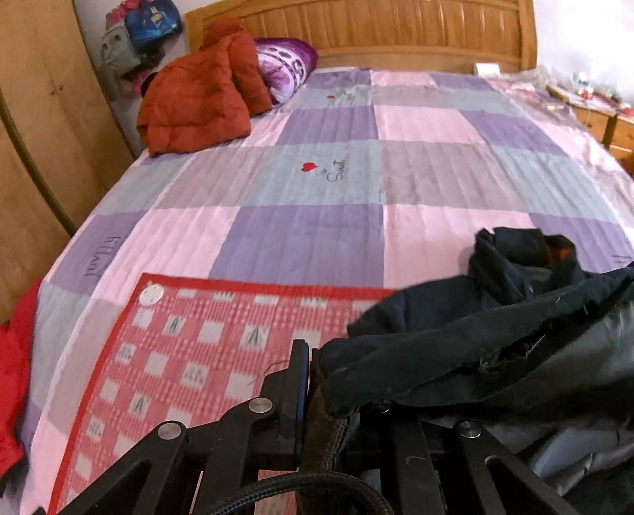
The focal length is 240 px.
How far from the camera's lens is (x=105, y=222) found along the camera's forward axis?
20.96 inches

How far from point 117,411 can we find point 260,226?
391mm

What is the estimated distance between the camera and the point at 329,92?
82.1 centimetres

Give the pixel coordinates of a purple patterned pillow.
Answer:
[283,65]

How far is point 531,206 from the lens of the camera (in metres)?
0.39

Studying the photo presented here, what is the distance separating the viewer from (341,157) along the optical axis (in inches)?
22.20

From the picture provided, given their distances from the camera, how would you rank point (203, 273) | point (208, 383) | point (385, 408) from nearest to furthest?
point (385, 408) < point (208, 383) < point (203, 273)

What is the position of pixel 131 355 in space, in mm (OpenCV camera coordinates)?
(-268, 140, 308)

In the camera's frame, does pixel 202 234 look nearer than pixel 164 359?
No

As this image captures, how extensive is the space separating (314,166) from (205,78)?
49.5cm

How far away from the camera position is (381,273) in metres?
0.37

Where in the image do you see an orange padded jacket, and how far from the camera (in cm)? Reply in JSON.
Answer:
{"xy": [198, 95], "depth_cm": 64.2}

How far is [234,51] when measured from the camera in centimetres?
61.8

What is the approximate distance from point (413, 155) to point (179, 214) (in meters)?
0.53

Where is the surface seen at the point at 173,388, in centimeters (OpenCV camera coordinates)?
(-18.1, 16.6, 28.1)

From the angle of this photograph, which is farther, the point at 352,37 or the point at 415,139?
the point at 352,37

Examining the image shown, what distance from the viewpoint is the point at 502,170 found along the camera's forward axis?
1.529 ft

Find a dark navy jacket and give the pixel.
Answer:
(495, 336)

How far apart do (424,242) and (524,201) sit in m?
0.27

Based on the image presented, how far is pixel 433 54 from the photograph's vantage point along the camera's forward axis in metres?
1.00
